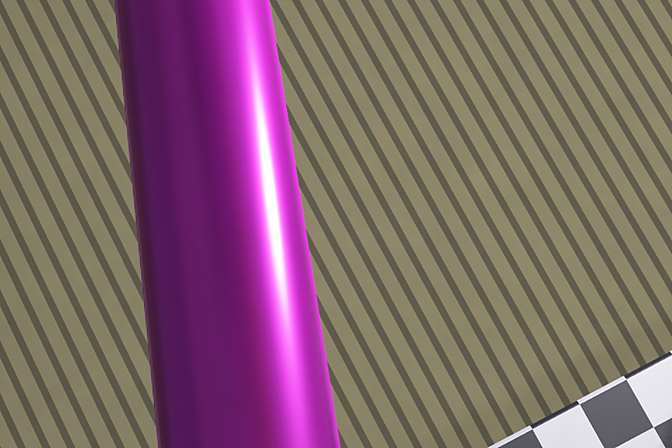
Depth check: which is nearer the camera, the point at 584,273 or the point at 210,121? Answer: the point at 210,121
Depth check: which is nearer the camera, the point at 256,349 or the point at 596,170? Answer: the point at 256,349
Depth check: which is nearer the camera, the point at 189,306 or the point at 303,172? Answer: the point at 189,306
